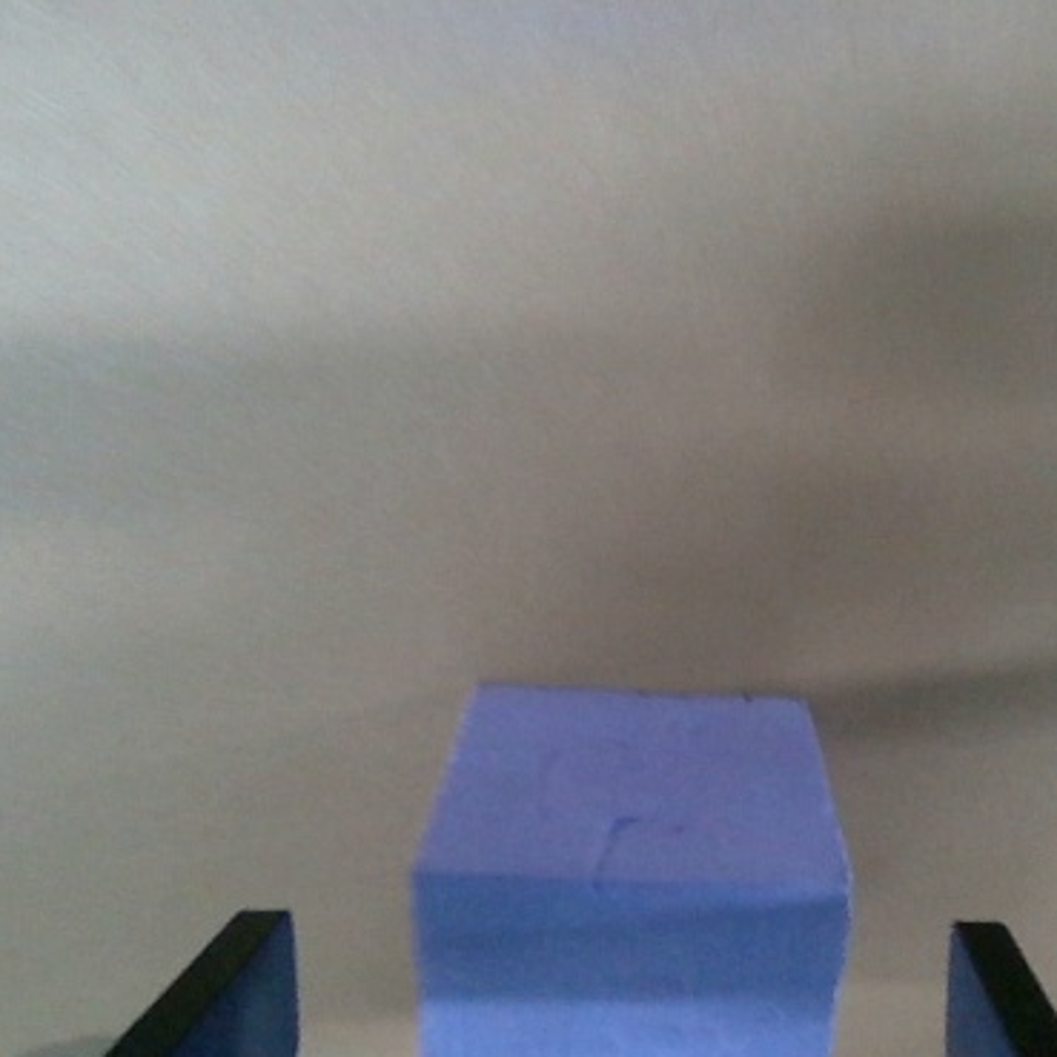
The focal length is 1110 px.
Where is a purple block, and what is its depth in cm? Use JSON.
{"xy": [631, 875], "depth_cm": 14.5}
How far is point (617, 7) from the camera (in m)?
0.17
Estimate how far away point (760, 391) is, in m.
0.18
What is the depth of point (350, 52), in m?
0.17
